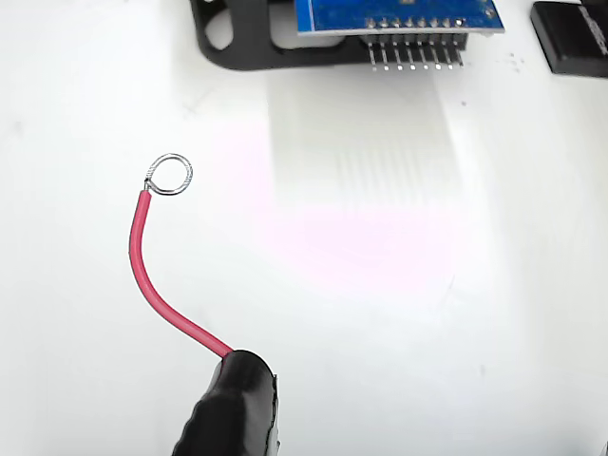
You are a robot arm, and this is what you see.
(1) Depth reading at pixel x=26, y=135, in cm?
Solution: Pixel x=26, y=135 appears at a camera distance of 32.7cm.
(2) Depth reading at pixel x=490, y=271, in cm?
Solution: Pixel x=490, y=271 appears at a camera distance of 28.6cm.
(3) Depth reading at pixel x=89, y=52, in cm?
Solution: Pixel x=89, y=52 appears at a camera distance of 35.5cm.
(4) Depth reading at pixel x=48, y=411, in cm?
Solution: Pixel x=48, y=411 appears at a camera distance of 25.5cm.
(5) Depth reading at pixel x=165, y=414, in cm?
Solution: Pixel x=165, y=414 appears at a camera distance of 25.6cm.
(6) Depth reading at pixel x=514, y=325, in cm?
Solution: Pixel x=514, y=325 appears at a camera distance of 27.4cm.
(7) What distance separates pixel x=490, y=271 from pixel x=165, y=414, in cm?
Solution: The real-world distance between pixel x=490, y=271 and pixel x=165, y=414 is approximately 15.5cm.
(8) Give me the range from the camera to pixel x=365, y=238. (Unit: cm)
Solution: Looking through the camera, pixel x=365, y=238 is about 29.5cm away.
